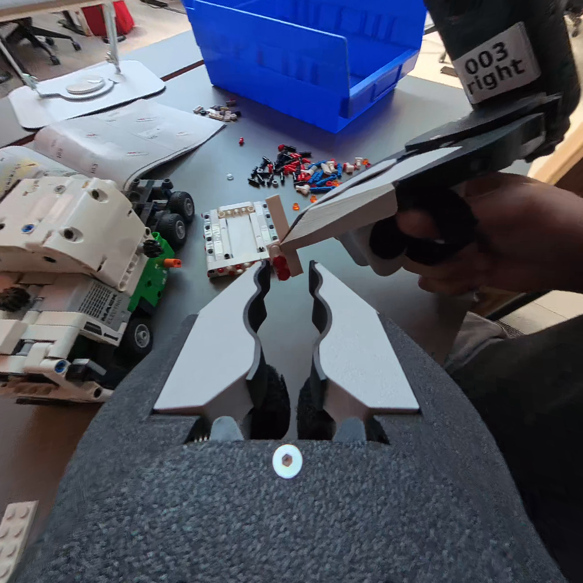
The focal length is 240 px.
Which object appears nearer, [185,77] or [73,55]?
[185,77]

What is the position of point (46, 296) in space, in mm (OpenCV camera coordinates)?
(-137, 3, 137)

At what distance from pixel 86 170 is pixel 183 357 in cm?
34.9

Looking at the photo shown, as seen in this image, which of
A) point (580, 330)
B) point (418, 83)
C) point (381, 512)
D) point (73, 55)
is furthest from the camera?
point (73, 55)

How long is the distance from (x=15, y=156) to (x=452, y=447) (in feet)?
1.56

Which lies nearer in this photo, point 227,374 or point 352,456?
point 352,456

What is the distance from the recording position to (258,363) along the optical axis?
2.96 inches

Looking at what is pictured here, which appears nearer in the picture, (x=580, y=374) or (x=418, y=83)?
(x=580, y=374)

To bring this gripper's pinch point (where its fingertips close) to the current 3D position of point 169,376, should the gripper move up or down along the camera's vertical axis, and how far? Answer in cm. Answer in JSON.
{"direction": "down", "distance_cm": 3.9}

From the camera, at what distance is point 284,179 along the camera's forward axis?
0.29m

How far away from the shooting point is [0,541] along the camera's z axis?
0.456 feet

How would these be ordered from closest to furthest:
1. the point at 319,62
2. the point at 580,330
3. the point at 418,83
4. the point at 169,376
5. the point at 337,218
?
the point at 169,376
the point at 337,218
the point at 580,330
the point at 319,62
the point at 418,83

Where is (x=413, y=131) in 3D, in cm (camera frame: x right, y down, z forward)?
(17.5, -22.9, 35.0)

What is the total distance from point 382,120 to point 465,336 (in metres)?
0.34

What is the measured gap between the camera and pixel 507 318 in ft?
3.21

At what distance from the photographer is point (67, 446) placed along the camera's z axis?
16.5 centimetres

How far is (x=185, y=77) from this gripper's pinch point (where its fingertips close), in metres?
0.52

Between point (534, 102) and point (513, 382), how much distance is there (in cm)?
18.9

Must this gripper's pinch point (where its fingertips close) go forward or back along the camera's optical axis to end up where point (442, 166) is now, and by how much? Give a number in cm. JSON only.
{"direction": "back", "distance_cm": 4.0}

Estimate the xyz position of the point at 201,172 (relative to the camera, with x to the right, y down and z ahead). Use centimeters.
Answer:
(-11.5, -15.2, 31.1)

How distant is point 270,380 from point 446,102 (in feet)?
1.64

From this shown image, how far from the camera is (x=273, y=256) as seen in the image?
14.1 centimetres

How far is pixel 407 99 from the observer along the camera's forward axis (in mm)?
398

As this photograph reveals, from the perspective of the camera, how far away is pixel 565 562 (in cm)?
11.2

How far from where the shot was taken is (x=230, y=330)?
0.288 feet

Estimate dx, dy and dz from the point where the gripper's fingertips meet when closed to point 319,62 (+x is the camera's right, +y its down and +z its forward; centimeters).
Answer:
(3.3, -25.6, 13.5)

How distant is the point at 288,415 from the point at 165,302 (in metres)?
0.14
